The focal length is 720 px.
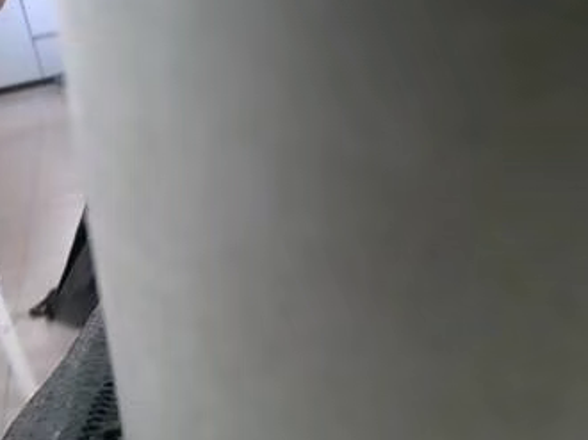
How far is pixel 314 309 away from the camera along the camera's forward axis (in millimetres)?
56

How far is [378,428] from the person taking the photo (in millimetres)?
60

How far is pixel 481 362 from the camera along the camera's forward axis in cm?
5.6

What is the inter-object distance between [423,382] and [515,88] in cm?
2.3

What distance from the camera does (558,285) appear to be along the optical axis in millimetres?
54

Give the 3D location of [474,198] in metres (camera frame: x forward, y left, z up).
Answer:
(0.053, -0.013, 0.002)

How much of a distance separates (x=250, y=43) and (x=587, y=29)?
0.023 m

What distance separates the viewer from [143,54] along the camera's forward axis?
0.056 meters

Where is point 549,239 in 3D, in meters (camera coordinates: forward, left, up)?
(0.053, -0.018, -0.001)

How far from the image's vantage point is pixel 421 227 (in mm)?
54

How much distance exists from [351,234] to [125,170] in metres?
0.020

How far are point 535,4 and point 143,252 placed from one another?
0.036 meters

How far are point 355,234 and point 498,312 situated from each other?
0.012 metres

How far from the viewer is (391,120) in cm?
5.2

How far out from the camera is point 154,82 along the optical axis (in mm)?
56

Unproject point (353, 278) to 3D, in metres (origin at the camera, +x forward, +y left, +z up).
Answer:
(0.055, -0.004, -0.004)

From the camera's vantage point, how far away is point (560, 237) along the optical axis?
5.3cm
